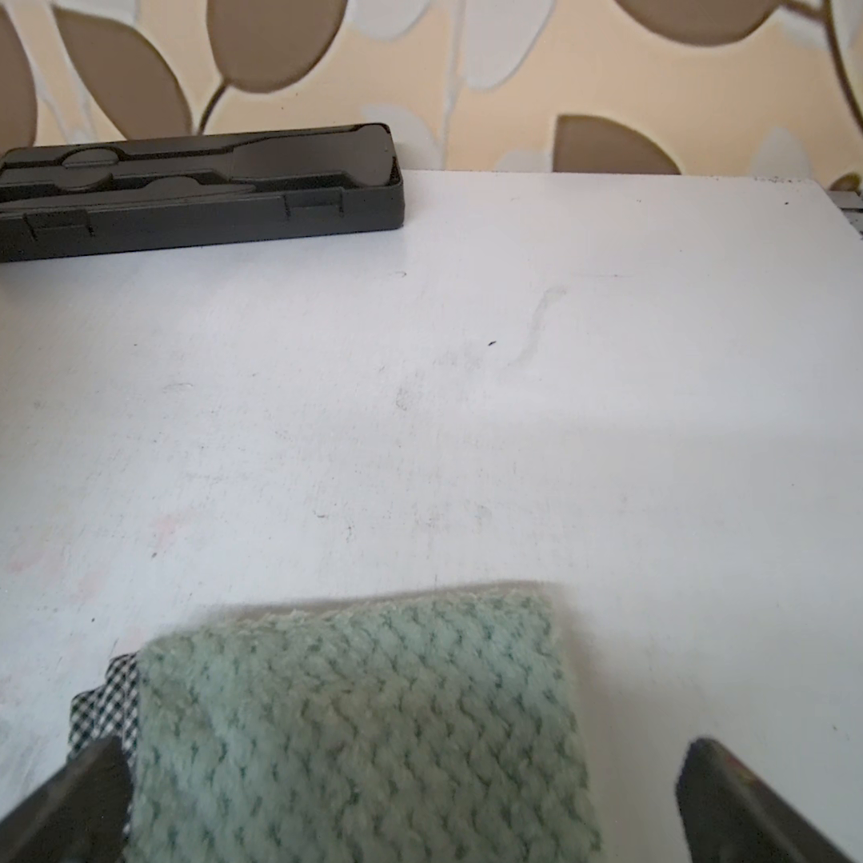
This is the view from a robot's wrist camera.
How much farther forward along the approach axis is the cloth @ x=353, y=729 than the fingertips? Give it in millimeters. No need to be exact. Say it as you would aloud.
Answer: Thirty-six millimetres.
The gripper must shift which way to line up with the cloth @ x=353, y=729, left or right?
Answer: Left.
